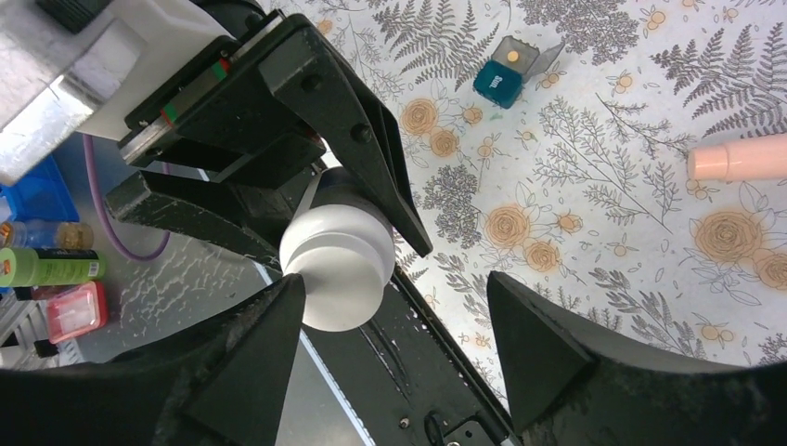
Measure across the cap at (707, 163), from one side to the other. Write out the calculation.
True span ≈ 2.4 cm
Opposite edges: (707, 147), (708, 179)
Span in the image = √((708 - 707)² + (179 - 147)²) = 32 px
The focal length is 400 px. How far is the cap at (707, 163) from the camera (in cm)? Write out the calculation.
Depth = focal length · true span / span in the image = 400 · 2.4 / 32 = 30.0 cm
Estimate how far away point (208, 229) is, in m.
0.17
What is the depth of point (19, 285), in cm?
50.1
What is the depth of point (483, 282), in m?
0.38
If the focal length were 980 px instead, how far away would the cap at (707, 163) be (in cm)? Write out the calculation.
Depth = focal length · true span / span in the image = 980 · 2.4 / 32 = 73.5 cm
